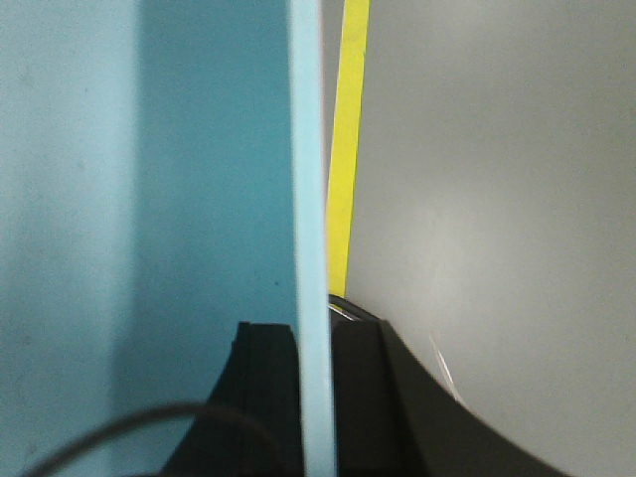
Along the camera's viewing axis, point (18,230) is 7.2 in out.
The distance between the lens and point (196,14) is 7.9 in.
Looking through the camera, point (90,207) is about 7.0 in away.
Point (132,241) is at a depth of 7.0 in.
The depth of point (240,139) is 7.5 in.
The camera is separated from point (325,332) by 3.7 in.
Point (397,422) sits 3.2 in from the camera.
